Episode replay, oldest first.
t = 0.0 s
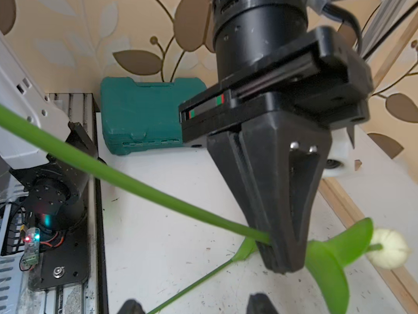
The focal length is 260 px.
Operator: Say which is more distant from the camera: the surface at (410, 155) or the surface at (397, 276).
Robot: the surface at (410, 155)
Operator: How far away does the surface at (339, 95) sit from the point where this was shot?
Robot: roughly 14 centimetres
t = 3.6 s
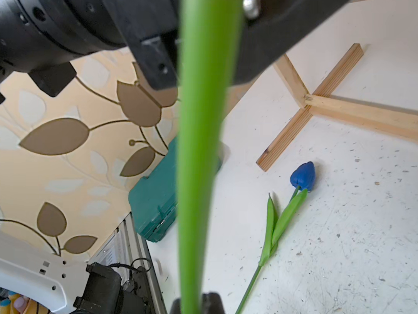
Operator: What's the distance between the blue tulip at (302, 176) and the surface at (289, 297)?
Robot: roughly 16 centimetres
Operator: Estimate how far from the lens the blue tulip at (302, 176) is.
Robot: roughly 39 centimetres
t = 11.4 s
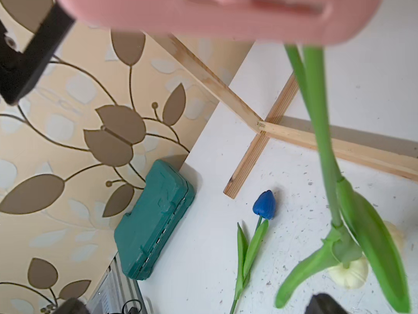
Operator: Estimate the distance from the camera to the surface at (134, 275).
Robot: roughly 58 centimetres
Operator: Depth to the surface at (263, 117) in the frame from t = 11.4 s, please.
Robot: roughly 54 centimetres
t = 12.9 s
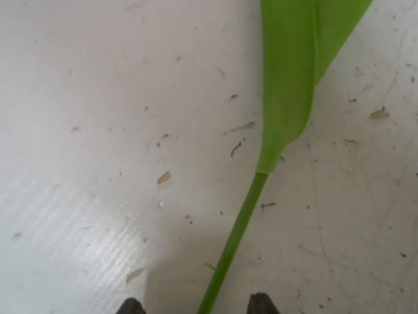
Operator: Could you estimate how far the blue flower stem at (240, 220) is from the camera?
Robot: roughly 11 centimetres
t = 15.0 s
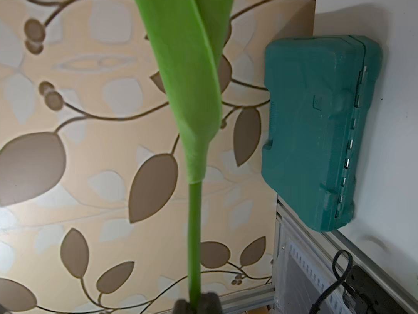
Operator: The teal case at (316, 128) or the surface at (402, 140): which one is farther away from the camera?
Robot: the teal case at (316, 128)
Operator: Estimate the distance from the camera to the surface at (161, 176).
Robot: roughly 49 centimetres
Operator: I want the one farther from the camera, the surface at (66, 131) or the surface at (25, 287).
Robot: the surface at (25, 287)
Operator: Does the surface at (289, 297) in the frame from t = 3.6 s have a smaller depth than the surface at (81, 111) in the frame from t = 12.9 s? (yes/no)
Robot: no
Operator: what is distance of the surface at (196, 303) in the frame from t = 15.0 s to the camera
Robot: roughly 9 centimetres
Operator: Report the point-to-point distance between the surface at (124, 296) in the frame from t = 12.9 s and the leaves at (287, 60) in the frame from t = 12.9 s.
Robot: roughly 11 centimetres
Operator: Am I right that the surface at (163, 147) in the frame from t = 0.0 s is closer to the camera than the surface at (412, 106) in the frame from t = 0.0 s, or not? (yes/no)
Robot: yes
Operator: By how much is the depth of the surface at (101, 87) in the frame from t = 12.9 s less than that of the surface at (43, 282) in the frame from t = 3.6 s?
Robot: 25 centimetres
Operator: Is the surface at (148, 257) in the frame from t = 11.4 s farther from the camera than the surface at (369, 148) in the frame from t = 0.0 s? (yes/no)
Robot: no
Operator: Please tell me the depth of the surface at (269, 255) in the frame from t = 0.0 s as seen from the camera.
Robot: roughly 15 centimetres
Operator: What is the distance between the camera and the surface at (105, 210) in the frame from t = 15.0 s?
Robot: roughly 48 centimetres
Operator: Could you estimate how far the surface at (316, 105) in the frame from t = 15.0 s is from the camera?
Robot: roughly 34 centimetres
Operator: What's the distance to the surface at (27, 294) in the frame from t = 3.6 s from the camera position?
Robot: roughly 36 centimetres
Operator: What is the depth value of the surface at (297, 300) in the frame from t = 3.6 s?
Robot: roughly 33 centimetres
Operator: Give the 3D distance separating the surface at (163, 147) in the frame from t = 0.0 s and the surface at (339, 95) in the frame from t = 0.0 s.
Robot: roughly 43 centimetres
